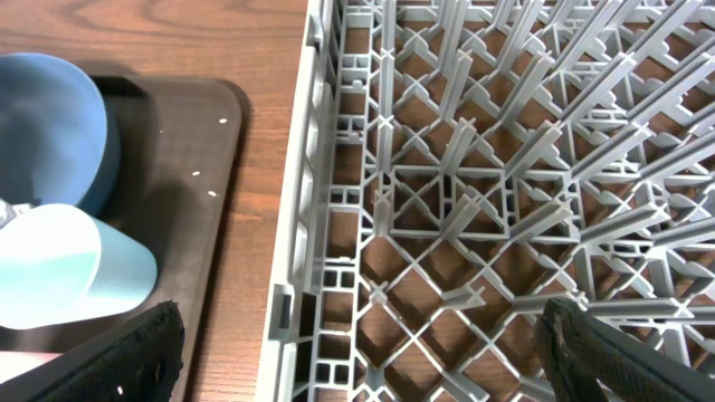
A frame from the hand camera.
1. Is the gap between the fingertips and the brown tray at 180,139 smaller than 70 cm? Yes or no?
Yes
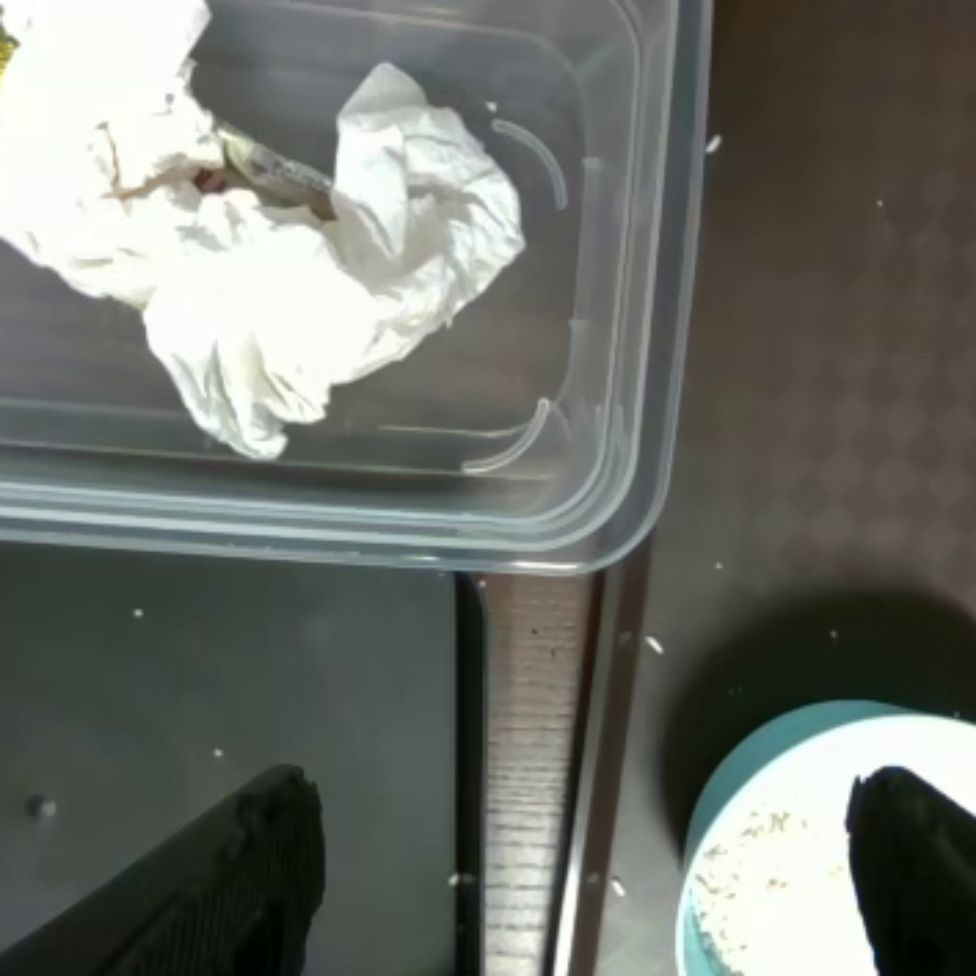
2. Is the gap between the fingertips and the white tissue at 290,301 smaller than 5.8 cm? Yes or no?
No
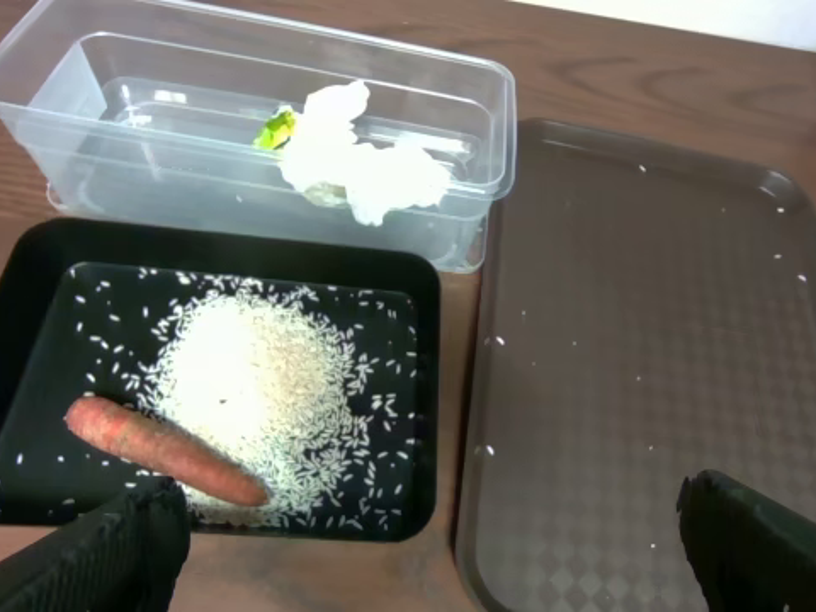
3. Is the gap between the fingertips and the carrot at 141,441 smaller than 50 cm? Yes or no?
Yes
